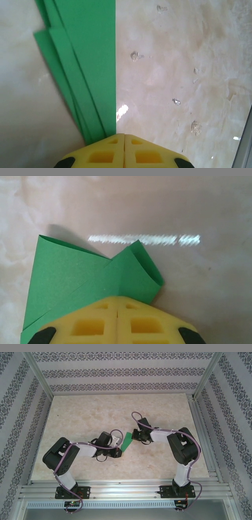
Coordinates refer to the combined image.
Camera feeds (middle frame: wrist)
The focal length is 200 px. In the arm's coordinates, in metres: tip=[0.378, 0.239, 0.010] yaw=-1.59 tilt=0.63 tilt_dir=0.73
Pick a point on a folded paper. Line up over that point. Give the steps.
Folded paper: pixel (77, 275)
Where the gripper would land: (120, 304)
Error right in the image ≈ -0.023 m
Error up in the image ≈ 0.013 m
Image right, in the arm's axes = (cos(yaw), sin(yaw)) = (cos(-1.59), sin(-1.59)) = (-0.019, -1.000)
Image up, in the arm's axes = (-sin(yaw), cos(yaw)) = (1.000, -0.019)
Move = error right · image right + error up · image up = -0.023 · (-0.019, -1.000) + 0.013 · (1.000, -0.019) = (0.013, 0.023) m
Target = tip + move = (0.378, 0.239) + (0.013, 0.023) = (0.391, 0.262) m
Distance to move = √(0.013² + 0.023²) = 0.026 m
Already lined up (within 0.02 m)? 0.026 ≥ 0.02, so no
